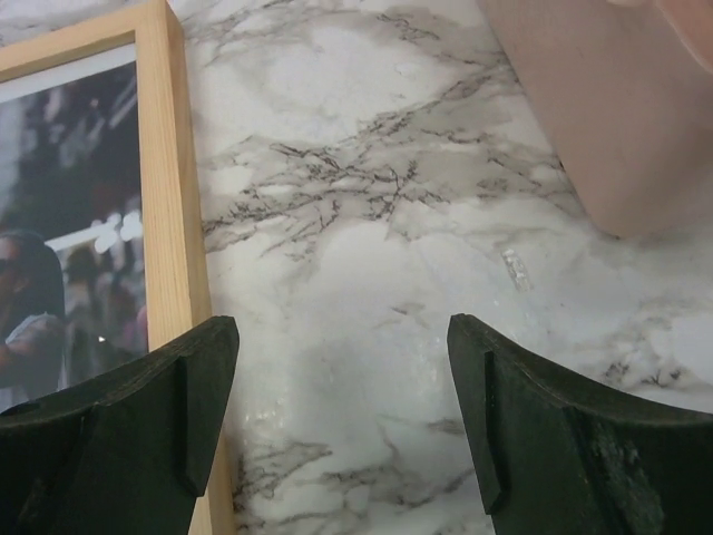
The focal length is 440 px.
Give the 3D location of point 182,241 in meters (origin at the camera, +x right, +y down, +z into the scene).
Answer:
(-0.081, -0.013, 0.200)

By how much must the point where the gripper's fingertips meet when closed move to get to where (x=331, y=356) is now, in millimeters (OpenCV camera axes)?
(-6, 18, 41)

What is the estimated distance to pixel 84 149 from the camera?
0.242 meters

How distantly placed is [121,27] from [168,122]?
0.087 meters

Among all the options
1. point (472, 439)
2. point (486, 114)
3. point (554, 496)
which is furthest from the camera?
point (486, 114)

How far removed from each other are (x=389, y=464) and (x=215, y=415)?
7.8 centimetres

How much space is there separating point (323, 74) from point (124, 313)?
16.5 centimetres

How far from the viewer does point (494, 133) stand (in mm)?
218

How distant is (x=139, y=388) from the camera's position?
0.086 m

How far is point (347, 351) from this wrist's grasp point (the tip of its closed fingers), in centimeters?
4.4

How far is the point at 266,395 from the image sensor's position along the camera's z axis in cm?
18.8

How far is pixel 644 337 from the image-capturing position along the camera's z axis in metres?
0.175

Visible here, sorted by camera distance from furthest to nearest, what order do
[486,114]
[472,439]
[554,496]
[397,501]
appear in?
1. [486,114]
2. [397,501]
3. [472,439]
4. [554,496]

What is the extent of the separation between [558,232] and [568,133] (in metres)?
0.043

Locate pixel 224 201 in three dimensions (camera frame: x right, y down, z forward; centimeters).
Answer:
(-7.0, -3.6, 22.6)

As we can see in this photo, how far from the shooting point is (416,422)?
17.6cm

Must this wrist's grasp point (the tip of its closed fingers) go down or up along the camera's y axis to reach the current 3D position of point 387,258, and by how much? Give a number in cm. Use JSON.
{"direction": "up", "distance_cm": 2.5}

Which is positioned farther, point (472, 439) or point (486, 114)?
point (486, 114)

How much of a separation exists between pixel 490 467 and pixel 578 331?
96 mm

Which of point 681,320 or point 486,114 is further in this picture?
point 486,114

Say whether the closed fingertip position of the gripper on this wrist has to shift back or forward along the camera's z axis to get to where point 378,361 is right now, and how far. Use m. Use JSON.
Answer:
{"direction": "forward", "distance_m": 0.037}

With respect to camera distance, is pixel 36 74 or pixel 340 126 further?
pixel 36 74

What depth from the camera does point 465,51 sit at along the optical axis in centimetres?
23.9

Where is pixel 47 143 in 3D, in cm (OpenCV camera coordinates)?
(-17.9, -7.2, 24.8)

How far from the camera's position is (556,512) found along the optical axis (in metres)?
0.072

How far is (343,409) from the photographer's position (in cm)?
18.2

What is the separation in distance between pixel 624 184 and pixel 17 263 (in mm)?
278
